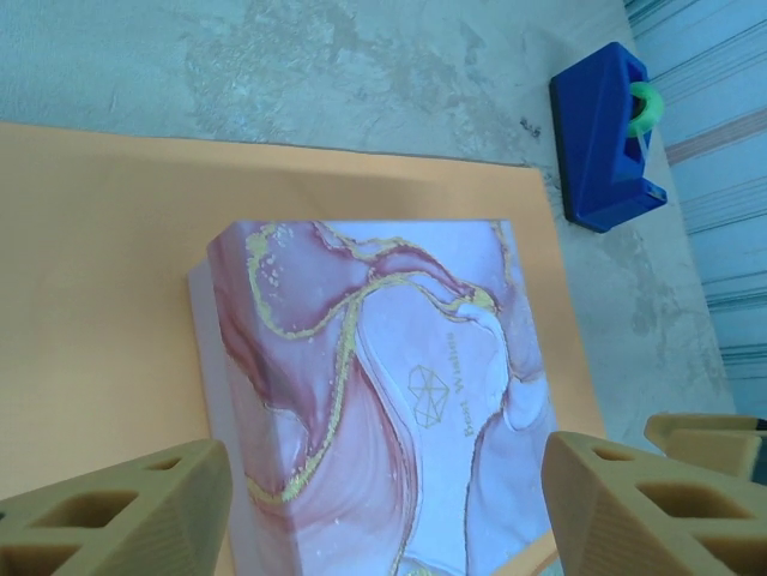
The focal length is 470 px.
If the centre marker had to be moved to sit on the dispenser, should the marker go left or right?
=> Right
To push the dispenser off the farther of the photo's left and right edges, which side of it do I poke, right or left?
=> Right
